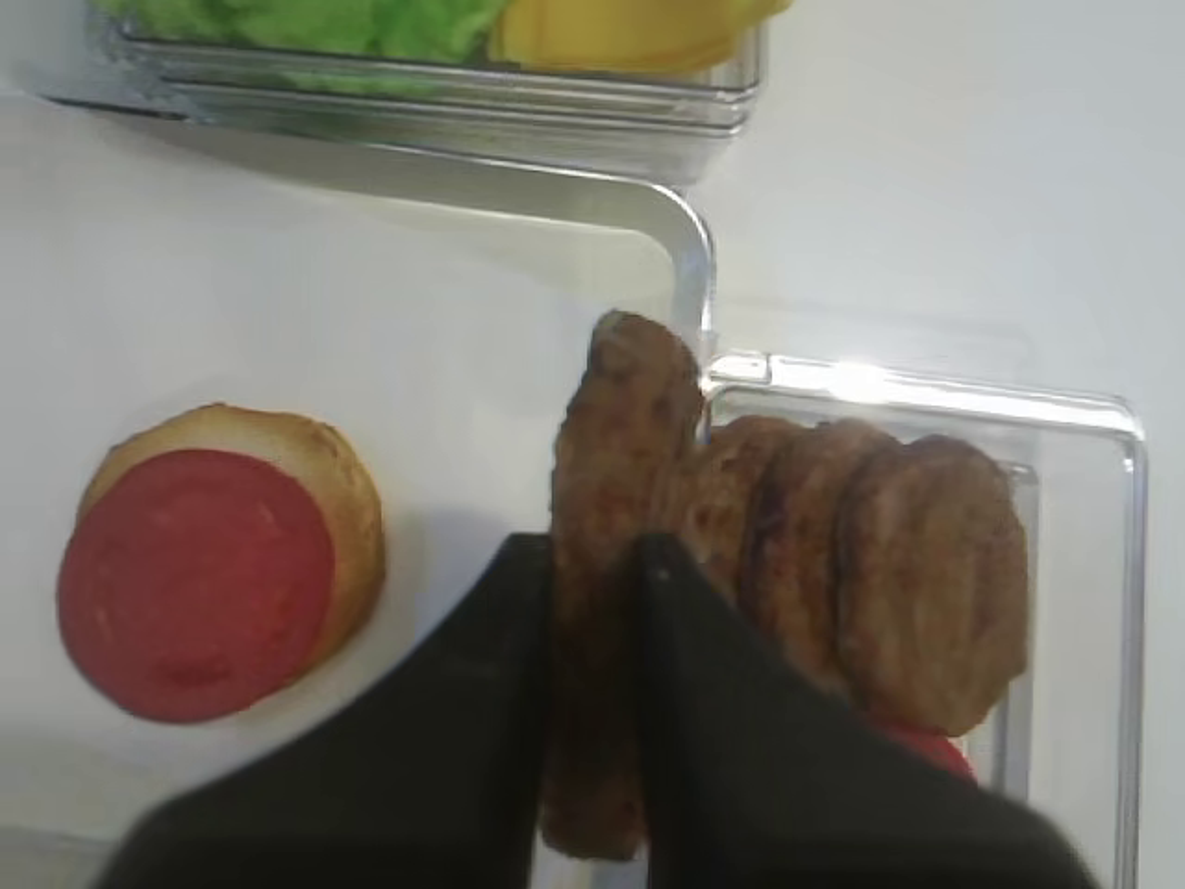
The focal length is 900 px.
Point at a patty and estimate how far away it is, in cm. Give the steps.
Position in the image: (932, 601)
Endpoints: (933, 438), (933, 730)
Size in the image = 730 - 438 = 292 px
Real size ~ 8.5 cm
Distance = focal length * real size / size in the image = 900 * 8.5 / 292 = 26.2 cm
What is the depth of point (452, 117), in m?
0.29
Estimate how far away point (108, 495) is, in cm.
28.0
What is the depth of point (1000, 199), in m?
0.33
